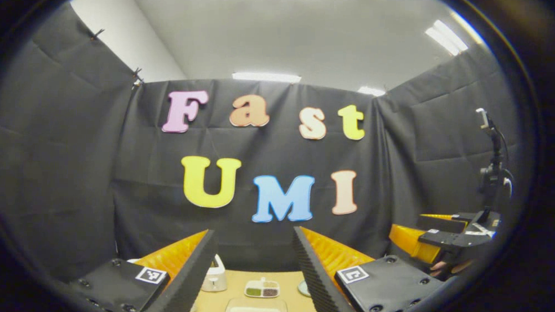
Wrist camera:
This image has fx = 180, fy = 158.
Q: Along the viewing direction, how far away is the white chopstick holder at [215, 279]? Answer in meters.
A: Estimated at 0.567 m.
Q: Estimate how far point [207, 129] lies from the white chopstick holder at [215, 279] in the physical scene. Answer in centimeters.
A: Just about 96.7 cm.
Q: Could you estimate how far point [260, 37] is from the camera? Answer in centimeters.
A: About 213.8 cm from the camera.
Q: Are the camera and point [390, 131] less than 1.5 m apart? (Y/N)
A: Y
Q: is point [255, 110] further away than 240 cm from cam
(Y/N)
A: N
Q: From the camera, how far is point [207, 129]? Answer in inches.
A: The camera is 41.2 in from point [207, 129].
